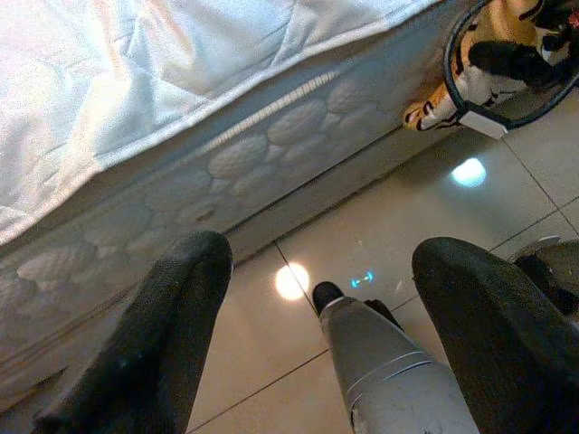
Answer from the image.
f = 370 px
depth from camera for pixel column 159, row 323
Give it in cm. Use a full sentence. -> Pixel column 159, row 323 lies at roughly 6.1 cm from the camera.
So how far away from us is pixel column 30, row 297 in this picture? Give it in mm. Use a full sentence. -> The camera sees pixel column 30, row 297 at a depth of 398 mm.
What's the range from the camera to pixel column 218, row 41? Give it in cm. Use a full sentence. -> The z-distance from the camera to pixel column 218, row 41 is 26.4 cm.
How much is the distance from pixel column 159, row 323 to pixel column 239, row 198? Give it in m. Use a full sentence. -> A string stretched from pixel column 159, row 323 to pixel column 239, row 198 would measure 0.399 m.
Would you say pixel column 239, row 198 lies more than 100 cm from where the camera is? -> no
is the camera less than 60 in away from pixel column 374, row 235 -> yes
